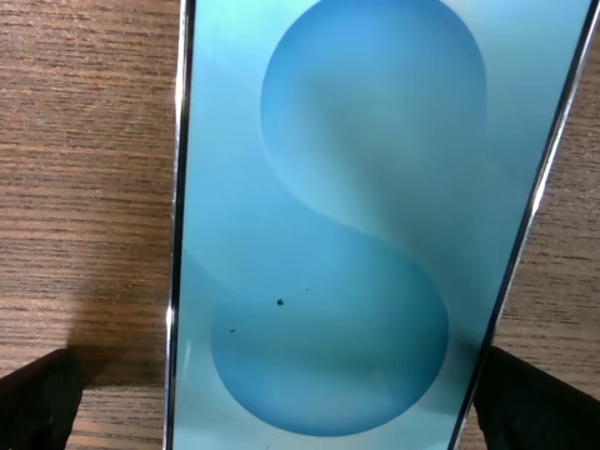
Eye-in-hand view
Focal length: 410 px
[request] In the wrist cam view, is the phone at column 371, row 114 up or down from where the gripper points, and by how much? Answer in millimeters.
[reply] 58mm up
[request] The phone, left or right of the fingertips, and how much? Answer in millimeters.
[reply] 18mm right
[request] how much further forward from fingertips to the phone
Answer in millimeters.
[reply] 6mm
